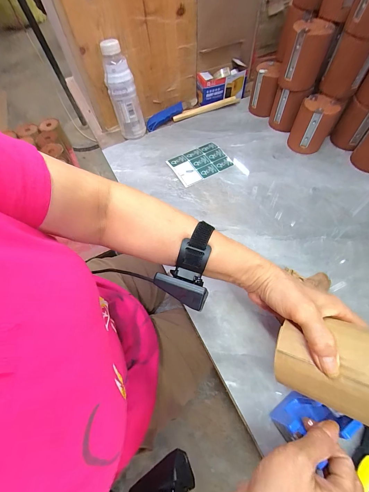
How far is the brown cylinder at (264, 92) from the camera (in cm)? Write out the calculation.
Opposite edges: (270, 60), (259, 117)
Real span ≈ 15.6 cm
Apparent span = √((270 − 259)² + (117 − 60)²) = 58 px
Focal length ≈ 230 px
Distance = focal length × real span / apparent span = 230 × 15.6 / 58 = 61.9 cm
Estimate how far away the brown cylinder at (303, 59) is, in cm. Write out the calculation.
Opposite edges: (317, 18), (292, 91)
Real span ≈ 16.8 cm
Apparent span = √((317 − 292)² + (91 − 18)²) = 77 px
Distance = focal length × real span / apparent span = 230 × 16.8 / 77 = 50.2 cm
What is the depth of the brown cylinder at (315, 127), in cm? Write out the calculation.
Opposite edges: (326, 96), (301, 154)
Real span ≈ 14.9 cm
Apparent span = √((326 − 301)² + (154 − 96)²) = 63 px
Distance = focal length × real span / apparent span = 230 × 14.9 / 63 = 54.4 cm
